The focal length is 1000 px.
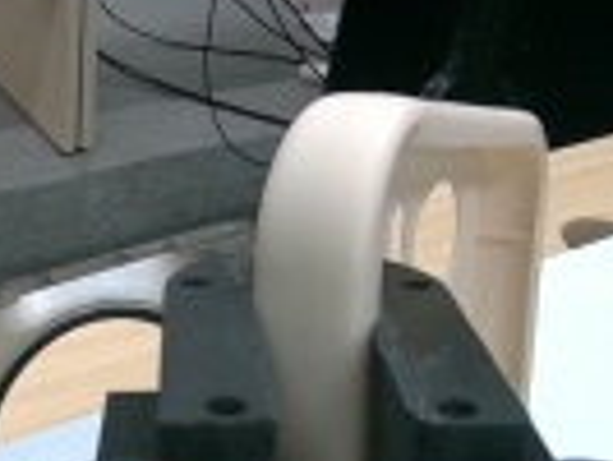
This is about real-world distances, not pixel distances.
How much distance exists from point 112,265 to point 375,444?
3.68 inches

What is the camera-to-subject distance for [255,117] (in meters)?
2.03

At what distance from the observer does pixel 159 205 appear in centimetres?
172.6

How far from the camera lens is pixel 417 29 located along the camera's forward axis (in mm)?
1611

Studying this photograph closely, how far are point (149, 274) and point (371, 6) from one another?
1470 millimetres

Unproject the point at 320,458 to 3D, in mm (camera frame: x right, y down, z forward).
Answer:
(1, 21, 92)

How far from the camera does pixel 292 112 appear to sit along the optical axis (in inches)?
81.14

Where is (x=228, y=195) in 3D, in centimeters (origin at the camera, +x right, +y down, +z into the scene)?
(-14.4, -6.0, 177.7)

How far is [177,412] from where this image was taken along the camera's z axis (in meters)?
0.08

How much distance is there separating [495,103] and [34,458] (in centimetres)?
134.3

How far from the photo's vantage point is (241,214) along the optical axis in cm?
174.6

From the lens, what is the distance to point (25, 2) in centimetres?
181.7

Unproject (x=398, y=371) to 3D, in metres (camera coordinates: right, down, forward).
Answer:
(0.008, 0.012, 0.086)

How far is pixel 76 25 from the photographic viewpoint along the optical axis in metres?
1.70

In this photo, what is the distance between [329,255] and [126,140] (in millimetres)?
1837

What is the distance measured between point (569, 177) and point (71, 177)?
131.4 cm

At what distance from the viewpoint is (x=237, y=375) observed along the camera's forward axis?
0.277ft
